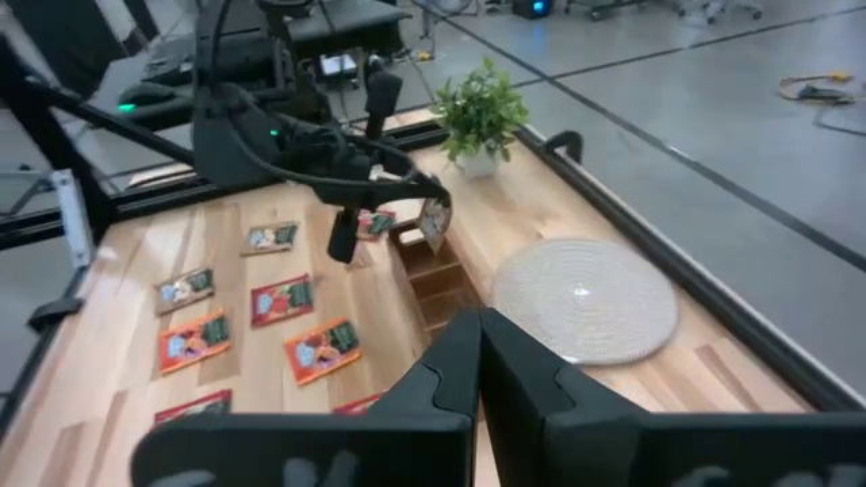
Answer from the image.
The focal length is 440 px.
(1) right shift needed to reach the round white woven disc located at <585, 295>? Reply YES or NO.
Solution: YES.
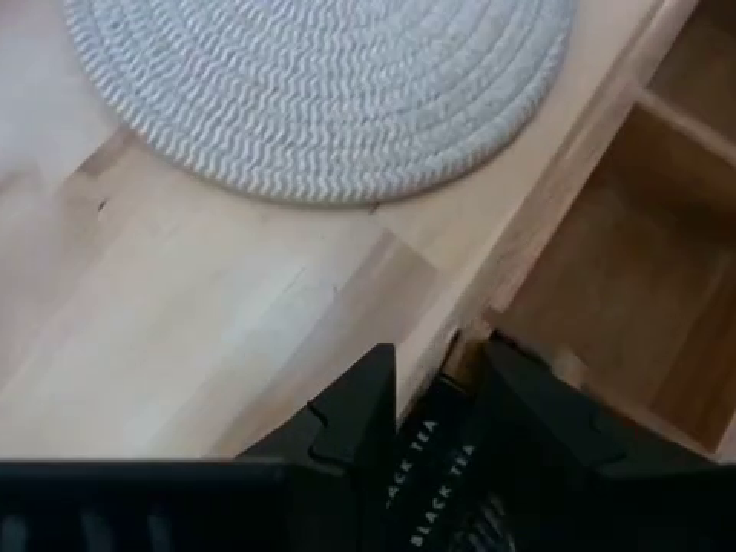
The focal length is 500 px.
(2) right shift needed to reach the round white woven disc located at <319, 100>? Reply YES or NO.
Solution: NO.
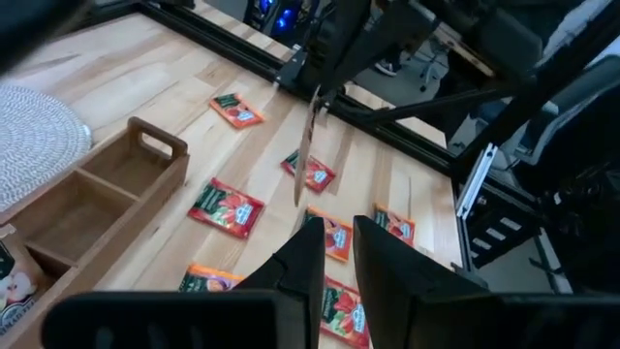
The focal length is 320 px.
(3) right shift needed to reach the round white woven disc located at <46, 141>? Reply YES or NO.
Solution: NO.
